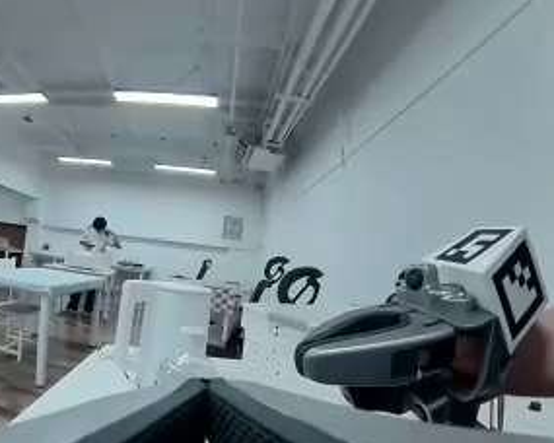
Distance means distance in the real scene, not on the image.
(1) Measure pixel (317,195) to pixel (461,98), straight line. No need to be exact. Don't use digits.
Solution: two hundred eighteen centimetres
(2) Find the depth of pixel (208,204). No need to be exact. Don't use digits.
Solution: five hundred eighty-two centimetres
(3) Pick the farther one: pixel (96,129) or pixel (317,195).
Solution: pixel (96,129)
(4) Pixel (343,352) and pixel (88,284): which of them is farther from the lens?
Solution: pixel (88,284)
